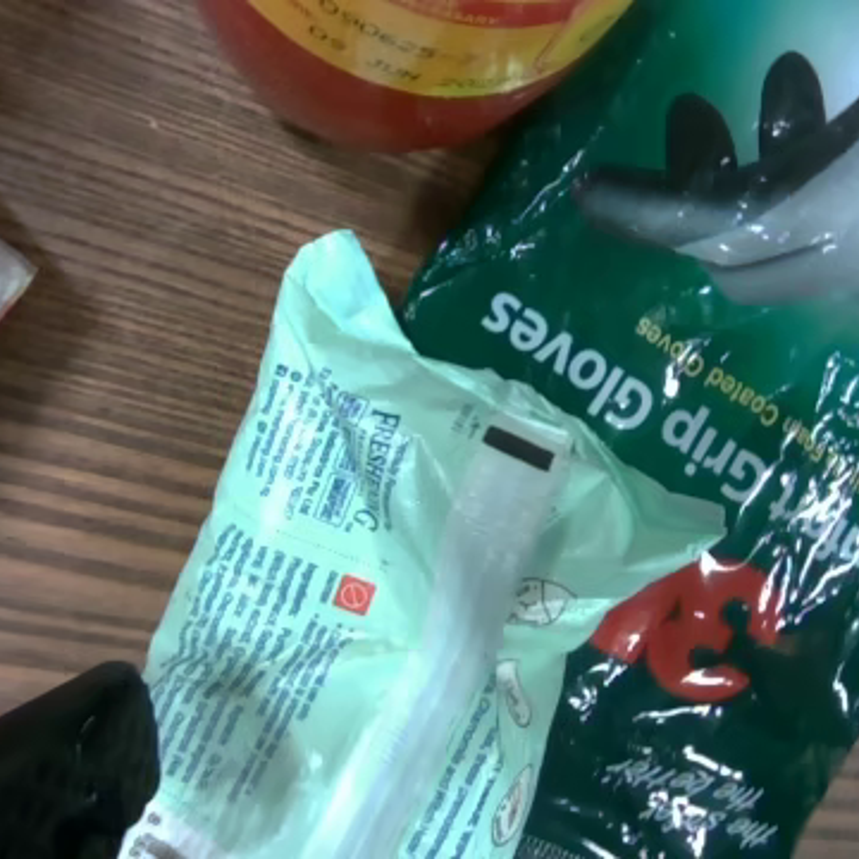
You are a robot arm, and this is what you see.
Q1. Subtracting the camera distance of the red bottle near (x=397, y=75) from that of the packet near (x=786, y=249), is the result negative or positive?
A1. positive

Q2. If this photo were rotated a quarter turn counterclockwise, would the red bottle near (x=397, y=75) end up above or below the packet near (x=786, y=249)?
A2. below

Q3. To hold on to the packet near (x=786, y=249) with a single half-width crop, which side should I cut away, left or right?
A3. left

Q4. In a depth map where nearer surfaces are rendered brighter, which of the red bottle near (x=397, y=75) or the packet near (x=786, y=249) would appear brighter?
A4. the red bottle

